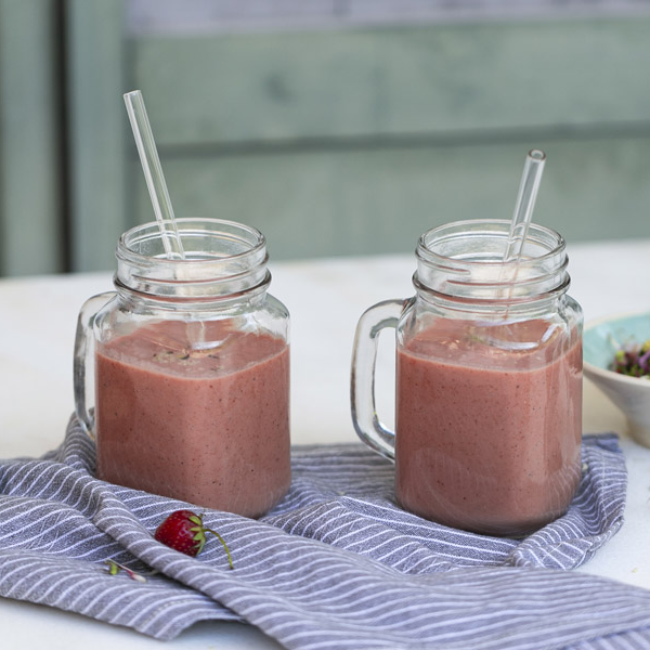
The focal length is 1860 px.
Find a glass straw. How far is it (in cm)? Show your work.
Location: (154, 174)
Edge pixels: (132, 92), (178, 259)
Size in the image = sqrt((178 - 132)^2 + (259 - 92)^2) = 173 px
Physical size ≈ 7.9 cm
Depth = focal length * physical size / size in the image = 1860 * 7.9 / 173 = 84.9 cm
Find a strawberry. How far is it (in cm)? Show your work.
Location: (186, 533)
Edge pixels: (160, 524), (231, 554)
Size in the image = sqrt((231 - 160)^2 + (554 - 524)^2) = 77 px
Physical size ≈ 3.3 cm
Depth = focal length * physical size / size in the image = 1860 * 3.3 / 77 = 79.7 cm
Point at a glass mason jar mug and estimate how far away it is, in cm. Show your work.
Location: (479, 380)
Edge pixels: (479, 220), (481, 532)
Size in the image = sqrt((481 - 479)^2 + (532 - 220)^2) = 312 px
Physical size ≈ 14.0 cm
Depth = focal length * physical size / size in the image = 1860 * 14.0 / 312 = 83.5 cm
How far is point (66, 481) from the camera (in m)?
0.858
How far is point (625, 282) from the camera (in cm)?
121.9
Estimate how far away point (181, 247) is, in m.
0.843
